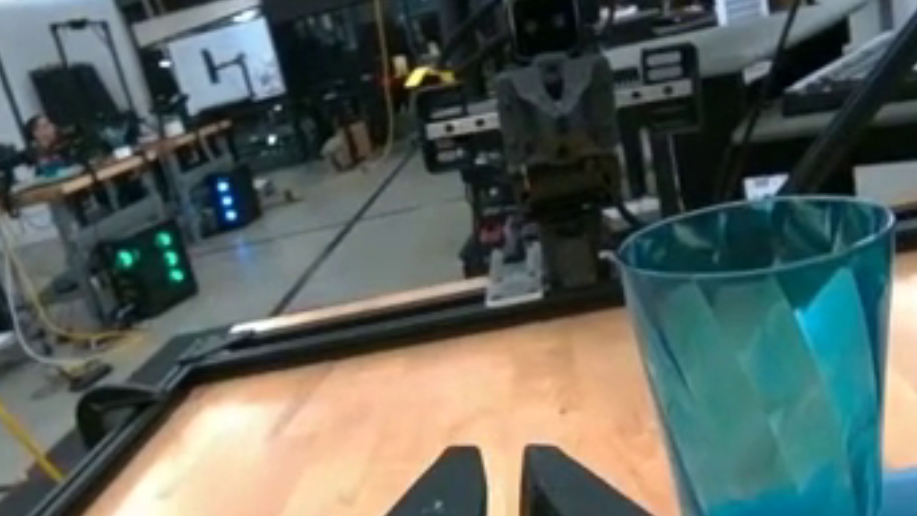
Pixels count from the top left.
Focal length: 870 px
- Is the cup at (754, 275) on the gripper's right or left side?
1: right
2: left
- 1
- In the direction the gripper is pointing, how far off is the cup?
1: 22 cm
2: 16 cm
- 2
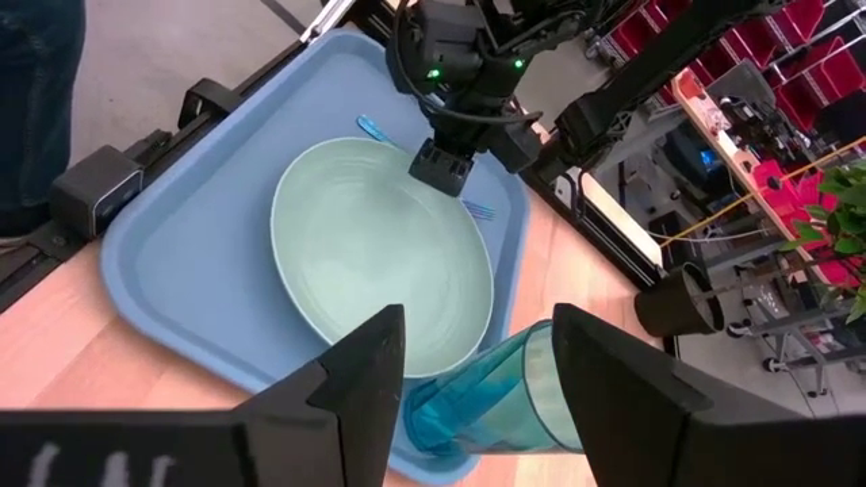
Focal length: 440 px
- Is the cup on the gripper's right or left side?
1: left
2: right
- 2
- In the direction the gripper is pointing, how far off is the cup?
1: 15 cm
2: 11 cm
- 1
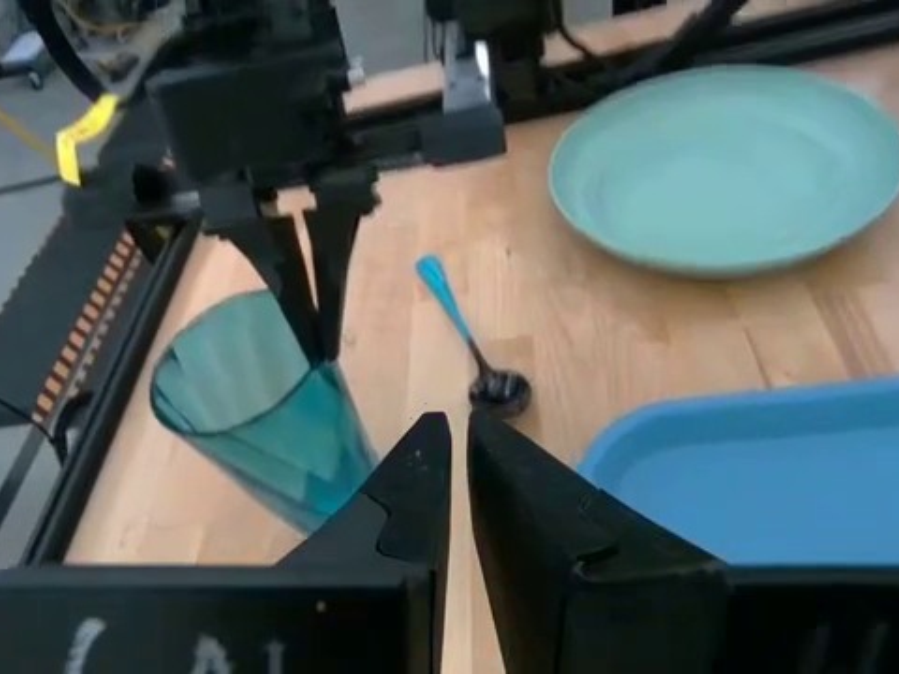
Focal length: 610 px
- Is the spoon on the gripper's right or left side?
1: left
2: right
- 2
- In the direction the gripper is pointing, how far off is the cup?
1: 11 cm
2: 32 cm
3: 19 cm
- 3
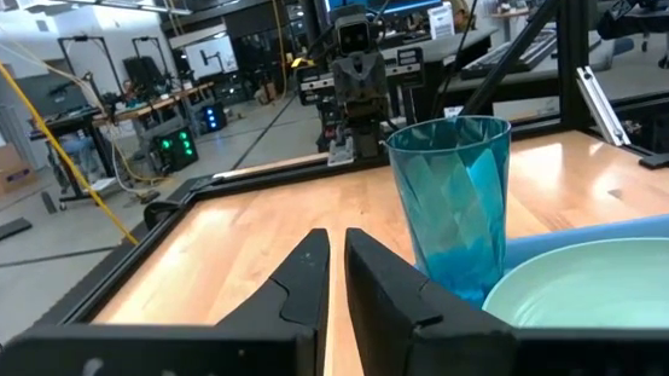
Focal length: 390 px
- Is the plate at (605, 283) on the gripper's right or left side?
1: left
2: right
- 2
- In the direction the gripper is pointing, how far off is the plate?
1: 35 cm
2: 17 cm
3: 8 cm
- 2
